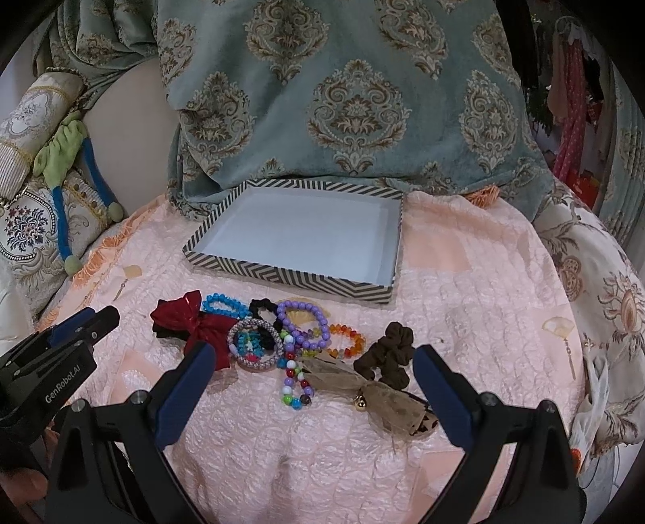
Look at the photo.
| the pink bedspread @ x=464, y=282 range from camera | 29.5 cm |
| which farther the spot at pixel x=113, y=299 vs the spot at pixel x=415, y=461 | the spot at pixel x=113, y=299 |
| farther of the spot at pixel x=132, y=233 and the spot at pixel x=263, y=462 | the spot at pixel x=132, y=233 |
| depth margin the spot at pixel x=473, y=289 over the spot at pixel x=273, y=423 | 8.2 cm |
